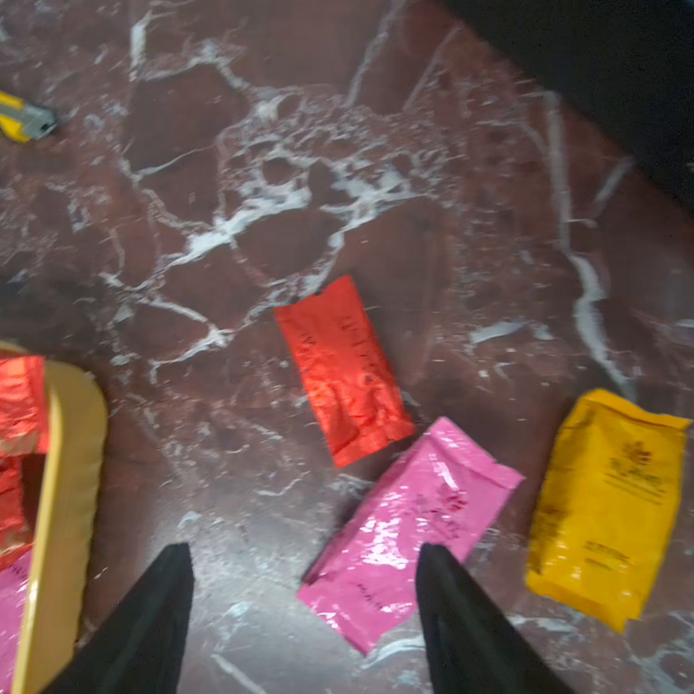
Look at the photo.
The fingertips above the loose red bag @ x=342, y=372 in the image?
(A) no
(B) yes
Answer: (A) no
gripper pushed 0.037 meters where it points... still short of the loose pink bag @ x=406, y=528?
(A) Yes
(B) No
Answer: (A) Yes
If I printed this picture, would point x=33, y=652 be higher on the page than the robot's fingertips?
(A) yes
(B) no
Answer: (B) no
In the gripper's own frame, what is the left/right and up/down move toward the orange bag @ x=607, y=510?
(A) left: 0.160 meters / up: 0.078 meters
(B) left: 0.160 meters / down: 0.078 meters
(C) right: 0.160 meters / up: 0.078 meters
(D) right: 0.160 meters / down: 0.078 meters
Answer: (D) right: 0.160 meters / down: 0.078 meters
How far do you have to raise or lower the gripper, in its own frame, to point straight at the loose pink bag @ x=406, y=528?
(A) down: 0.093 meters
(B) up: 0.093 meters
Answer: (A) down: 0.093 meters
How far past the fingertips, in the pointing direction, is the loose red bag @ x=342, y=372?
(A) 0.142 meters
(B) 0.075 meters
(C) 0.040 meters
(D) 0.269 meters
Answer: (A) 0.142 meters
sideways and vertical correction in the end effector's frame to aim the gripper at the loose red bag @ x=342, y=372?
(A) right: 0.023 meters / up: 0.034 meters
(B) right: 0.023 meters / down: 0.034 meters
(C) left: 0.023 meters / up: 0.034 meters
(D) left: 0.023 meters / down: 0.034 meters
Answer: (B) right: 0.023 meters / down: 0.034 meters
